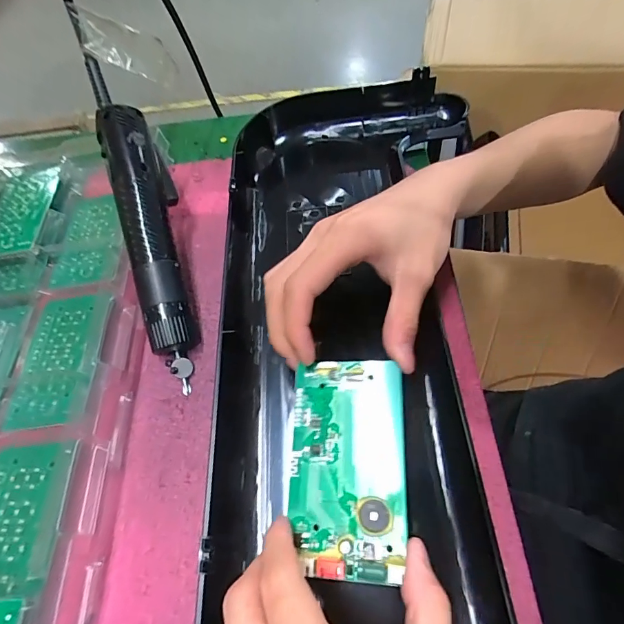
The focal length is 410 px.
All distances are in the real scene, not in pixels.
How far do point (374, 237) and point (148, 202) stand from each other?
177mm

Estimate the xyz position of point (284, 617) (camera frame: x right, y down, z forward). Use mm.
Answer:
(-10, 110, 147)

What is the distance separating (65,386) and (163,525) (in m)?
0.119

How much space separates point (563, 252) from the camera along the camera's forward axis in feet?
1.859

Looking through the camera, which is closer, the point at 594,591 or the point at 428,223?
the point at 428,223

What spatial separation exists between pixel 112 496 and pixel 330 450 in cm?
14.4

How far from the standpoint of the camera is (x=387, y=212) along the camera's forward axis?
234mm

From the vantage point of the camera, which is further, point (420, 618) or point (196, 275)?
point (196, 275)

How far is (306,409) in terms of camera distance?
230 mm

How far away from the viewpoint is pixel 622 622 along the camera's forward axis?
315 mm

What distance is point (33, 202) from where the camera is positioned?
37.2 centimetres

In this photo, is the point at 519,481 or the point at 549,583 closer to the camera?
the point at 549,583

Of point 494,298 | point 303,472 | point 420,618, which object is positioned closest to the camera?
point 420,618

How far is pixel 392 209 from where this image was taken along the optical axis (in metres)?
0.239

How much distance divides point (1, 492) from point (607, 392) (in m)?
0.519

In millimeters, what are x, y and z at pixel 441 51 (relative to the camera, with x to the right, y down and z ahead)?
(315, -632, 988)

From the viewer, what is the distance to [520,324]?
64.1 cm

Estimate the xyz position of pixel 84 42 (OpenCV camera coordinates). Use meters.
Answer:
(-0.173, -0.204, 0.309)

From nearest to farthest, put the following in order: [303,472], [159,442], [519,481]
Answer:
[303,472]
[159,442]
[519,481]

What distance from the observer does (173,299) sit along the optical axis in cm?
28.8

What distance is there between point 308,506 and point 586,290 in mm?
568

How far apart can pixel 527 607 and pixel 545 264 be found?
492 mm

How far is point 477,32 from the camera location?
0.949 meters
